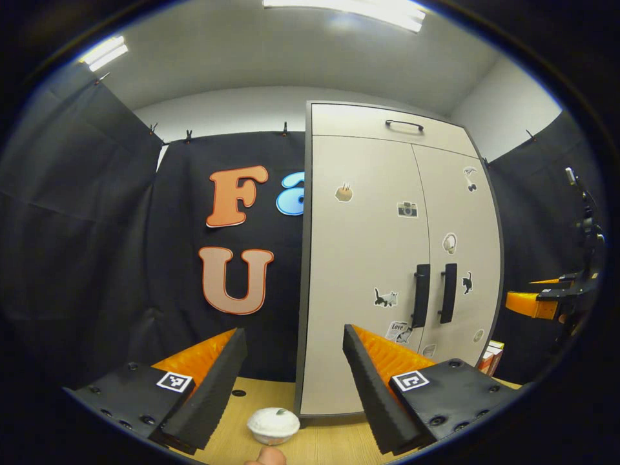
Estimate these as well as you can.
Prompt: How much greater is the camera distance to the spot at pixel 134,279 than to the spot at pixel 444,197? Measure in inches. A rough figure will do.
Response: 8 in

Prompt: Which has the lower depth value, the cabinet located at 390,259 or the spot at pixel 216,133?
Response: The cabinet located at 390,259

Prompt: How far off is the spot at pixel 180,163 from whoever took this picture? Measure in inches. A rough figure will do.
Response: 35 in

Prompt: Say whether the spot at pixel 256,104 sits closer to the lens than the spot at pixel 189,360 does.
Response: Nope

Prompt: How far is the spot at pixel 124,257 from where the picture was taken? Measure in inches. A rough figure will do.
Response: 23 in

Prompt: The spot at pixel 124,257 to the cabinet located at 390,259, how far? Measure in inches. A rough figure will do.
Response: 37 in

